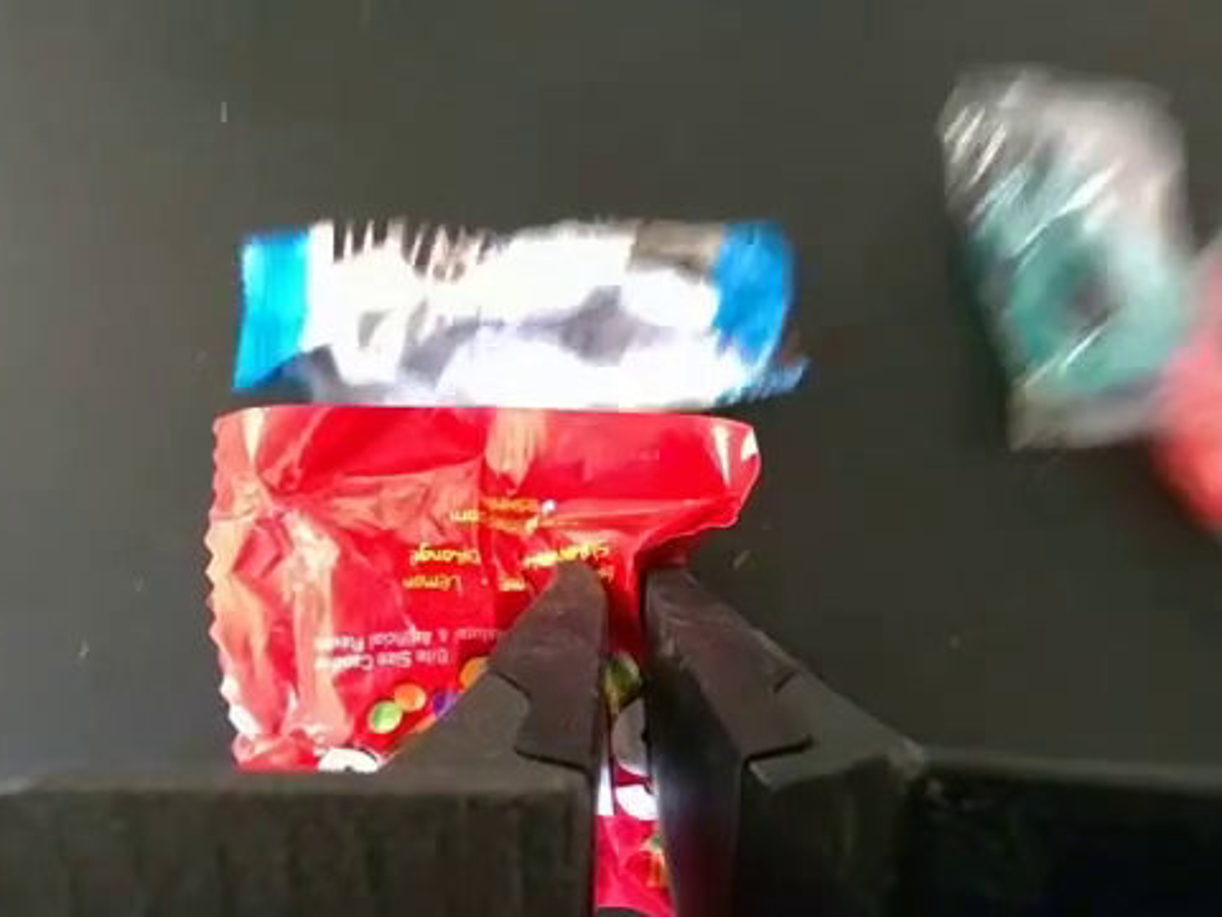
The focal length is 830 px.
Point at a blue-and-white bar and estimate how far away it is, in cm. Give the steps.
Location: (515, 312)
Endpoints: (240, 314), (790, 314)
Size in the image = 790 − 240 = 550 px
Actual size ≈ 8.7 cm
Distance = focal length × actual size / size in the image = 830 × 8.7 / 550 = 13.1 cm
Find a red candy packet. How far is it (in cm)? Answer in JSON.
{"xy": [449, 574], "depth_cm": 10.6}
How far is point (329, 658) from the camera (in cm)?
10.5
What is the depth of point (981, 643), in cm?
13.7
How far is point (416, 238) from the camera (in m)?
0.148
